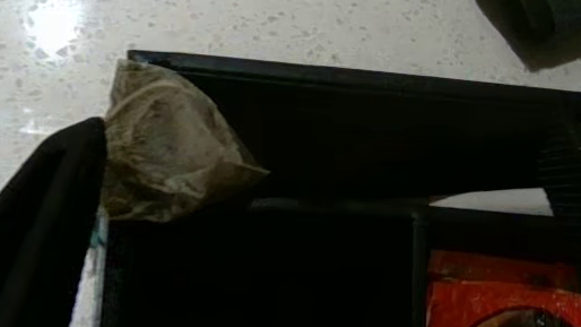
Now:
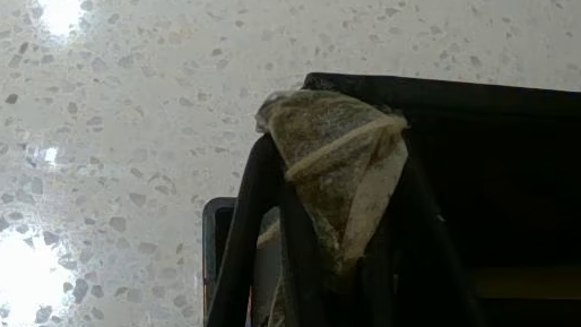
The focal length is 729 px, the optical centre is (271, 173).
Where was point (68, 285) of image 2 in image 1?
hidden
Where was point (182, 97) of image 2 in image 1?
[103, 78]
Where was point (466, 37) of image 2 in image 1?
[329, 40]
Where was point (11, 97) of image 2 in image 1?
out of view
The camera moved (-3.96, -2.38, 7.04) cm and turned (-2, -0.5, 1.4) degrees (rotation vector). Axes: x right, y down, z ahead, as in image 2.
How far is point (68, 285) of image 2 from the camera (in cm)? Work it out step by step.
In image 1: hidden, so can't triangulate
Estimated depth ~ 19.7 cm
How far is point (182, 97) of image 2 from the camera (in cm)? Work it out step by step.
In image 1: (103, 78)
Lens distortion: small
Without the rotation = (103, 78) rotated by (2, 0.5, -1.4) degrees = (106, 56)
Disparity in x = 106 - 182 = -76 px
Pixels from centre = 106 - 271 = -165 px
Depth = (focal length * move right - pixels from centre * move ahead) / disparity = (729 * (-3.96) - (-165) * 7.04) / (-76) = (-2886.84 - (-1161.6)) / (-76) = -1725.24 / (-76) = 22.7 cm
